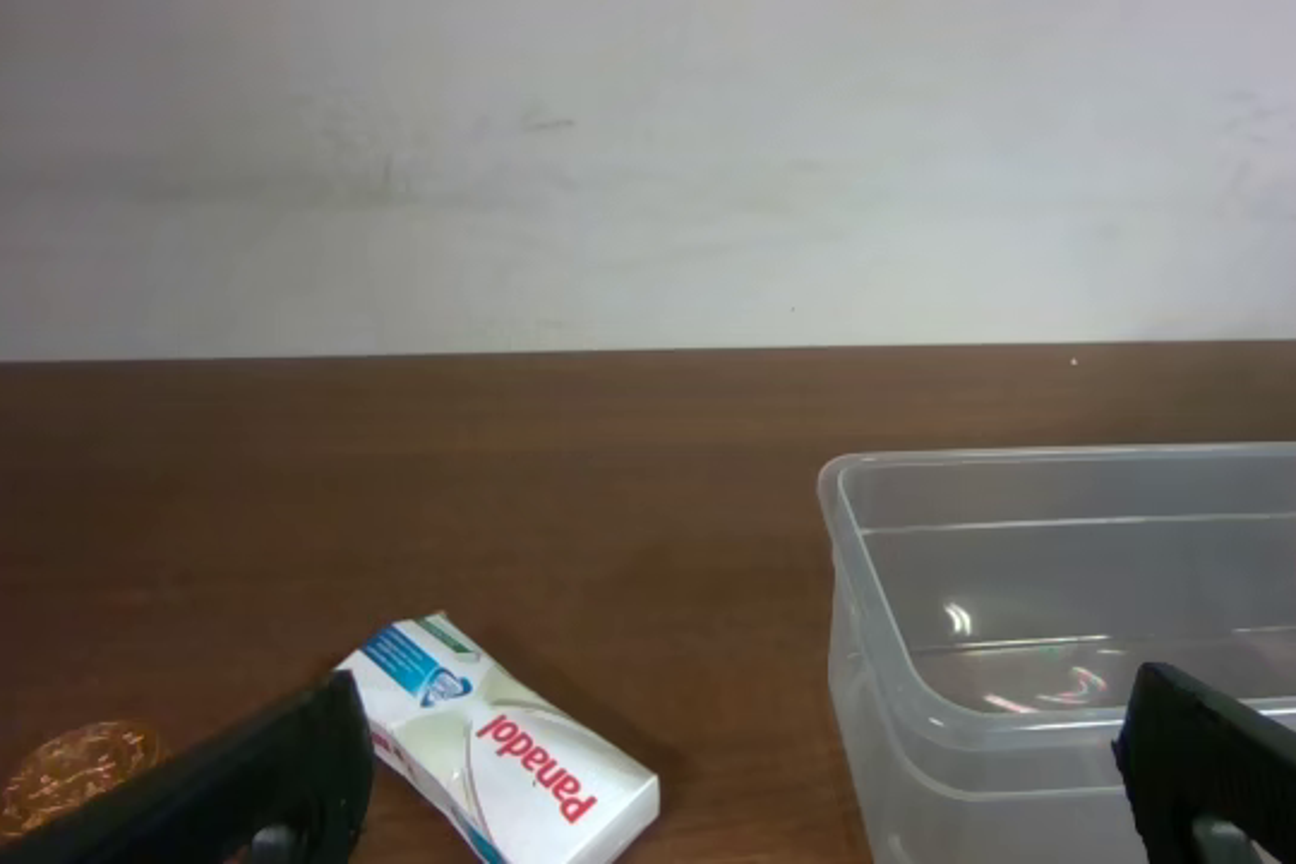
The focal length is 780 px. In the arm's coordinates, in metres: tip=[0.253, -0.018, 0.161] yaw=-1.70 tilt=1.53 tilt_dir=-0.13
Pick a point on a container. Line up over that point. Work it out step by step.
Container: at (1275, 565)
Spot straight below the gripper: below the image
Error right in the image ≈ 0.240 m
Error up in the image ≈ 0.207 m
Image right, in the arm's axes = (cos(yaw), sin(yaw)) = (cos(-1.70), sin(-1.70)) = (-0.129, -0.992)
Image up, in the arm's axes = (-sin(yaw), cos(yaw)) = (0.992, -0.129)
Move = error right × image right + error up × image up = 0.240 × (-0.129, -0.992) + 0.207 × (0.992, -0.129) = (0.174, -0.265) m
New position = tip + move = (0.253, -0.018) + (0.174, -0.265) = (0.427, -0.283) m
Length of the move = √(0.174² + (-0.265)²) = 0.317 m
Lined up before the move (within 0.02 m)? 0.317 ≥ 0.02, so no
